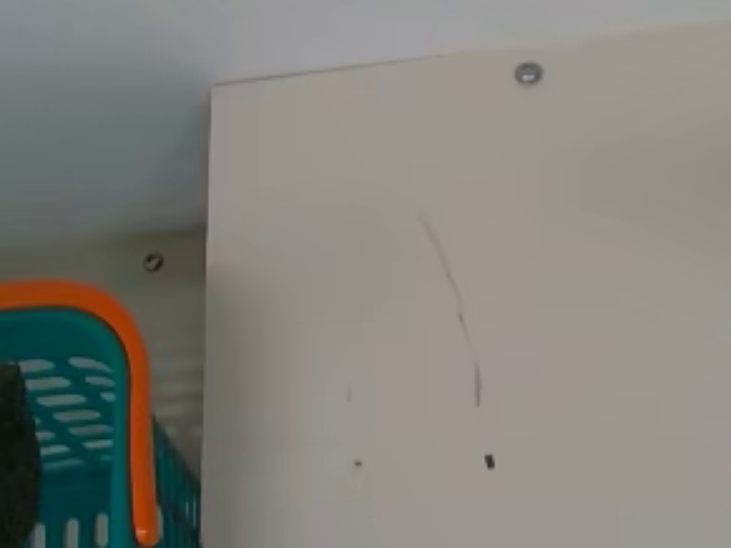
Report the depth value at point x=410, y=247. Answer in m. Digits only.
0.480
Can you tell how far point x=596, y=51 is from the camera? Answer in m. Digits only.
0.512
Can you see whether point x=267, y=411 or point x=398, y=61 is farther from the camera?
point x=398, y=61
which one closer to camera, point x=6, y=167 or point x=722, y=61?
point x=722, y=61
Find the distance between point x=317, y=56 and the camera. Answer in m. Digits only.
0.522
